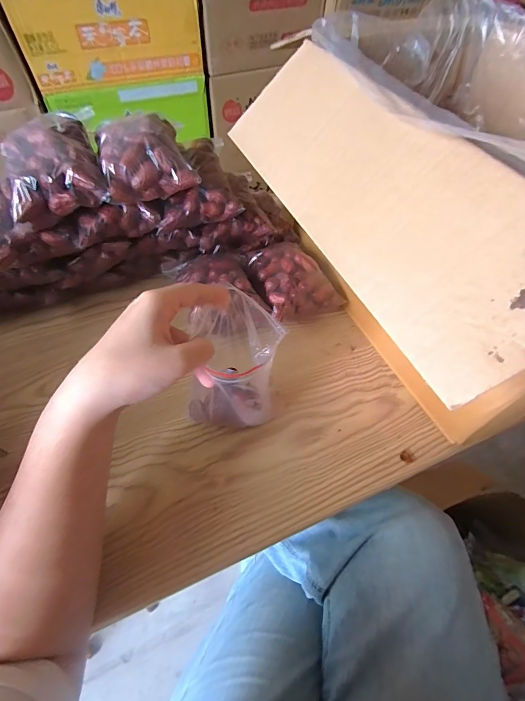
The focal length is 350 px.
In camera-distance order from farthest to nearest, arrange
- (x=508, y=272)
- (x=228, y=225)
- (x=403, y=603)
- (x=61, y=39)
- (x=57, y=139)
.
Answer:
1. (x=61, y=39)
2. (x=228, y=225)
3. (x=57, y=139)
4. (x=403, y=603)
5. (x=508, y=272)

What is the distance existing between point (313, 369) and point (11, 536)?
1.185 feet

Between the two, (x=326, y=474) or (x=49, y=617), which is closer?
(x=49, y=617)

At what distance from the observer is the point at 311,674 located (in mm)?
432

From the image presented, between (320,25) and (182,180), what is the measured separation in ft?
0.812

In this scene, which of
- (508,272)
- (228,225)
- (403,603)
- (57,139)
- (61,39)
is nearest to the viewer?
(508,272)

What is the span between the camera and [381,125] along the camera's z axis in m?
0.325

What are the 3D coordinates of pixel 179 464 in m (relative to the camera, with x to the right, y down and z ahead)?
(-0.097, 0.134, 0.407)

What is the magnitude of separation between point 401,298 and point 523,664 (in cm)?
85.3

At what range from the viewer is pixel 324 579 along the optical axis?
0.432 m

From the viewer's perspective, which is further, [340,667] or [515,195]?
[340,667]

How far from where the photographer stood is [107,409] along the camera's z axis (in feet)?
0.746

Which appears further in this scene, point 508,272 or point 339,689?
point 339,689

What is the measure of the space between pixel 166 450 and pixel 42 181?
33.4 cm

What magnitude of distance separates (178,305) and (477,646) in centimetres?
46.2

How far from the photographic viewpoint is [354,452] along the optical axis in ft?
1.372

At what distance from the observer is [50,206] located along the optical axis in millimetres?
403

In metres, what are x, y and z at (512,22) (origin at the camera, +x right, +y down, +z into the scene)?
(0.343, -0.449, 0.476)

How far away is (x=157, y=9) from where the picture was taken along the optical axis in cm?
80.0

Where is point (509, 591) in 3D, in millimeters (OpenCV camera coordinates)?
(526, 514, 741)

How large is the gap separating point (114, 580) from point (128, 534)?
41mm

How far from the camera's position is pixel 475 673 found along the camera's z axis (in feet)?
1.156

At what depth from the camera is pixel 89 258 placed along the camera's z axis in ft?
1.612
